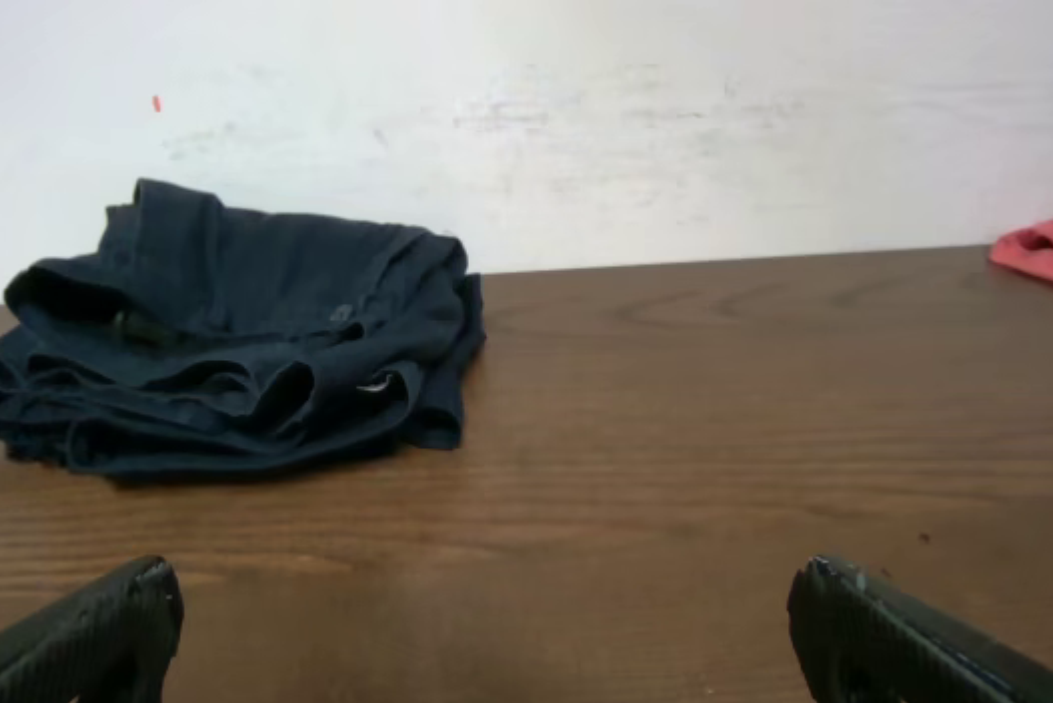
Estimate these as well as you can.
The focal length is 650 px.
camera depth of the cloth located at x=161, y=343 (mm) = 396
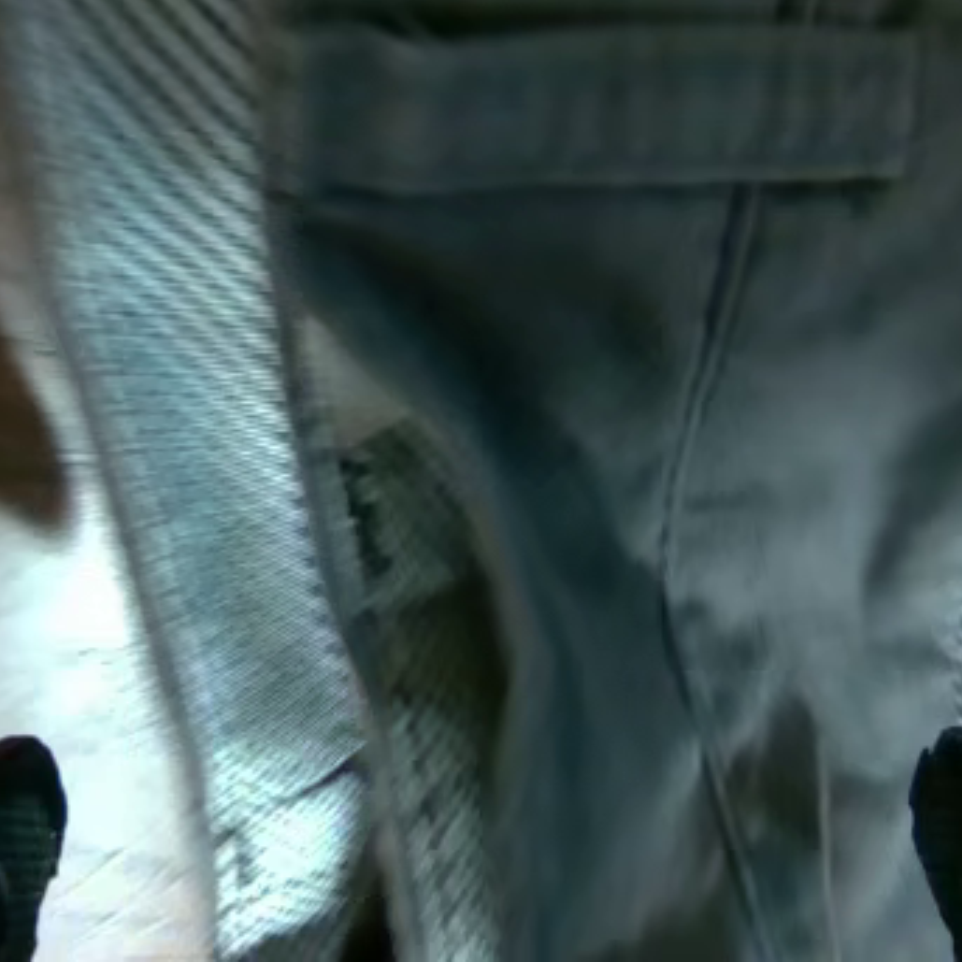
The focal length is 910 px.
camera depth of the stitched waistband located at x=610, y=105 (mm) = 104
